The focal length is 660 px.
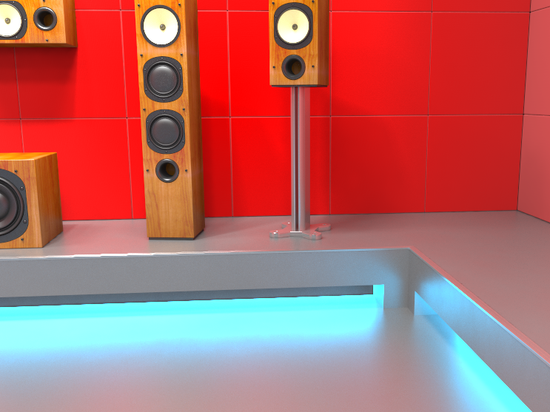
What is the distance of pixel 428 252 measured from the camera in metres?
2.53

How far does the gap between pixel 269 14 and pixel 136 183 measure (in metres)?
1.11

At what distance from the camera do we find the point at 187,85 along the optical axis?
269cm

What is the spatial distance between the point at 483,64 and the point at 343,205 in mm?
992

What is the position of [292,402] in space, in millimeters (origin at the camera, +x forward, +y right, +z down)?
(1825, 50, 555)

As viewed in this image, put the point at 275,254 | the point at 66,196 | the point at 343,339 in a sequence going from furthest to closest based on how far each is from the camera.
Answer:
the point at 66,196
the point at 275,254
the point at 343,339

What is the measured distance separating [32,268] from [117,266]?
1.04 feet

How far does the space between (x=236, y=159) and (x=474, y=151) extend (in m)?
1.23

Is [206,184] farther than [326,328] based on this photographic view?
Yes

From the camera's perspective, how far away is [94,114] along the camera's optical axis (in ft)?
10.6

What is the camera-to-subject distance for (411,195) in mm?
3389

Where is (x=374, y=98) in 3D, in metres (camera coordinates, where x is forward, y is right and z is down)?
(3.30, 0.50, -0.54)

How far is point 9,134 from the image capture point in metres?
3.21

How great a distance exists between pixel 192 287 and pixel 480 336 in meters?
1.16

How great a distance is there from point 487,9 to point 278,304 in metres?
1.81

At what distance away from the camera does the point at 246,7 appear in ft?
10.5

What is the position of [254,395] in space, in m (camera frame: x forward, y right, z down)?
(1.88, -0.06, 0.55)

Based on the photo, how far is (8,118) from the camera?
3194 mm

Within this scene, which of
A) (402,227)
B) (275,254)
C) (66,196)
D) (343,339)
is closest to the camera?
(343,339)

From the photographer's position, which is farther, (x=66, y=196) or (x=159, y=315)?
(x=66, y=196)

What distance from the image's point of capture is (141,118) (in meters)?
2.73

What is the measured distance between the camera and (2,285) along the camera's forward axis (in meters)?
2.52

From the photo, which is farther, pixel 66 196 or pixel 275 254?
pixel 66 196
